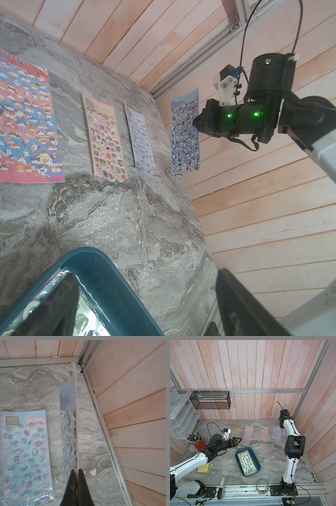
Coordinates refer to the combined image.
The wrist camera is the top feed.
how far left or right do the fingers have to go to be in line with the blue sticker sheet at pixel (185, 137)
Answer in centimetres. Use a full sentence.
Seen from the wrist camera, the blue sticker sheet at pixel (185, 137) is offset from the fingertips by 9.2 centimetres right.
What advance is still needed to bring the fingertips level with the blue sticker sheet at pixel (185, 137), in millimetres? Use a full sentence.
The remaining forward travel before the fingers are even with the blue sticker sheet at pixel (185, 137) is 389 millimetres.
